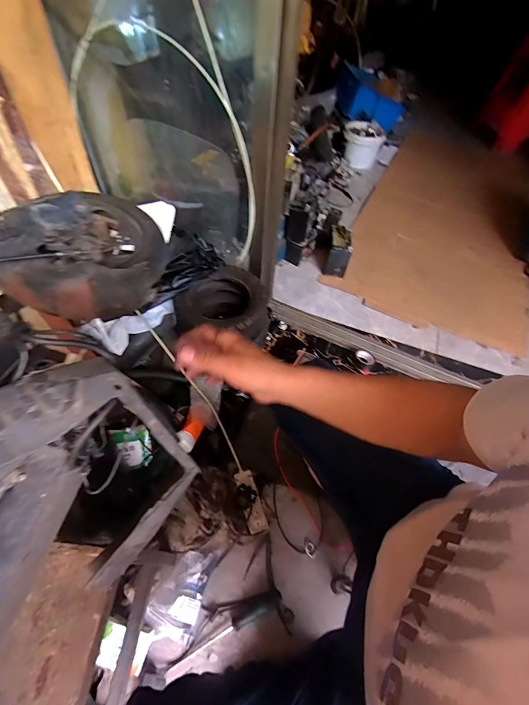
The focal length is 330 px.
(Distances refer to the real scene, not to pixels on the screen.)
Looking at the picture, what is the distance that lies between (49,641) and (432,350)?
1.099 meters

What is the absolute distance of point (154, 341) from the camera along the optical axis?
909 mm

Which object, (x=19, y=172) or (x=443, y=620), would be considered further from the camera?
(x=19, y=172)

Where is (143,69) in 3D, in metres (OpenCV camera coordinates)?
(-0.410, -0.958, 1.123)

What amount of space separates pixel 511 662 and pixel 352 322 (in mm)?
979

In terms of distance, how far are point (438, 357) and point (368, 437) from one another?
29.56 inches

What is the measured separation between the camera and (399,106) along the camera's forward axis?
189.3cm

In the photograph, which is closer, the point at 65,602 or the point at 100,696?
the point at 65,602

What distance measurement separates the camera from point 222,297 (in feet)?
3.344

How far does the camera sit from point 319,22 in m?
2.018

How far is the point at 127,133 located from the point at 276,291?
2.799 ft

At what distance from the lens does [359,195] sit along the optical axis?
1.584m

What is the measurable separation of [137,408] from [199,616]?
0.629m

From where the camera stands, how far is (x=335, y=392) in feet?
1.353

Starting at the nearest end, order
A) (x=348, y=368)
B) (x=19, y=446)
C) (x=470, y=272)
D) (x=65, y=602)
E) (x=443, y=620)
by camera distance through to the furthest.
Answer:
1. (x=443, y=620)
2. (x=19, y=446)
3. (x=65, y=602)
4. (x=348, y=368)
5. (x=470, y=272)

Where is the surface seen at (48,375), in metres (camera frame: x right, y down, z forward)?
(-0.201, 0.021, 0.310)

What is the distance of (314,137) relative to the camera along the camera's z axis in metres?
1.707

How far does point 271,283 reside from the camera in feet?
3.332

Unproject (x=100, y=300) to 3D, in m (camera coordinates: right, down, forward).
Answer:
(-0.237, -0.075, 0.479)

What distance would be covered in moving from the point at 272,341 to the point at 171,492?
70.6 centimetres

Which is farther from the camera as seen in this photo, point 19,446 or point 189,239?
point 189,239

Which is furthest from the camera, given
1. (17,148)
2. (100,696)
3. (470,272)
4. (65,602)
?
(470,272)

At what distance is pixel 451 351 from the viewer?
107.1 cm
